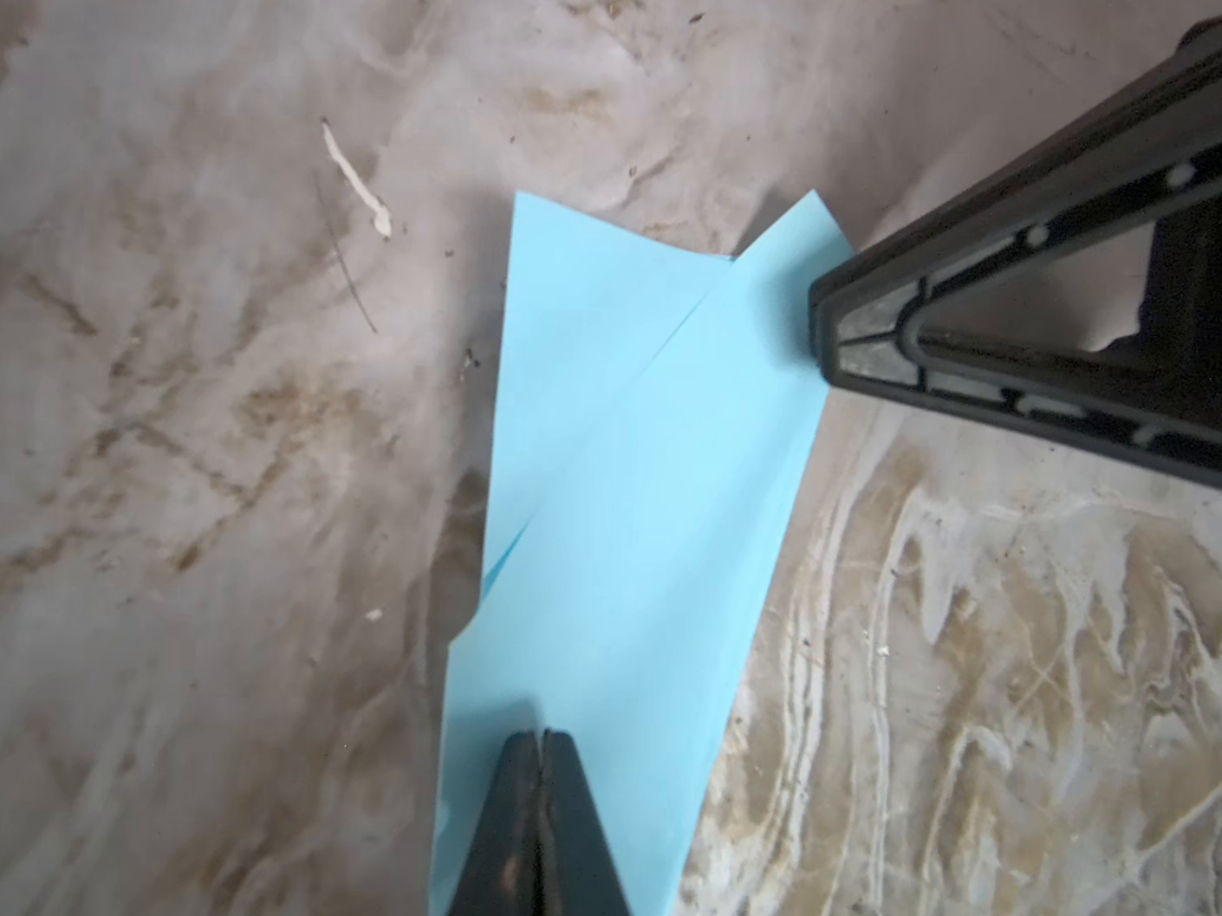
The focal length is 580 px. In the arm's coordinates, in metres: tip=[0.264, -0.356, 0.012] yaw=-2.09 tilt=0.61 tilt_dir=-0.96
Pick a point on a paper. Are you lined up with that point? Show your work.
Paper: at (623, 478)
Where the gripper would land if lowered straight down: (530, 766)
Gap right in the image ≈ 0.017 m
Gap up in the image ≈ 0.045 m
Image right, in the arm's axes = (cos(yaw), sin(yaw)) = (cos(-2.09), sin(-2.09)) = (-0.496, -0.868)
Image up, in the arm's axes = (-sin(yaw), cos(yaw)) = (0.868, -0.496)
Move = gap right × image right + gap up × image up = 0.017 × (-0.496, -0.868) + 0.045 × (0.868, -0.496) = (0.031, -0.037) m
New position = tip + move = (0.264, -0.356) + (0.031, -0.037) = (0.295, -0.393) m
Distance to move = √(0.031² + (-0.037)²) = 0.048 m
Lined up (within 0.02 m)? 0.048 ≥ 0.02, so no
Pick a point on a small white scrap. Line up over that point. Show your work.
Small white scrap: at (355, 182)
Where the gripper would land if lowered straight down: (530, 766)
Gap right in the image ≈ -0.030 m
Gap up in the image ≈ 0.090 m
Image right, in the arm's axes = (cos(yaw), sin(yaw)) = (cos(-2.09), sin(-2.09)) = (-0.496, -0.868)
Image up, in the arm's axes = (-sin(yaw), cos(yaw)) = (0.868, -0.496)
Move = gap right × image right + gap up × image up = -0.030 × (-0.496, -0.868) + 0.090 × (0.868, -0.496) = (0.093, -0.019) m
New position = tip + move = (0.264, -0.356) + (0.093, -0.019) = (0.357, -0.375) m
Distance to move = √(0.093² + (-0.019)²) = 0.095 m
Lined up before moving (within 0.02 m)? 0.095 ≥ 0.02, so no
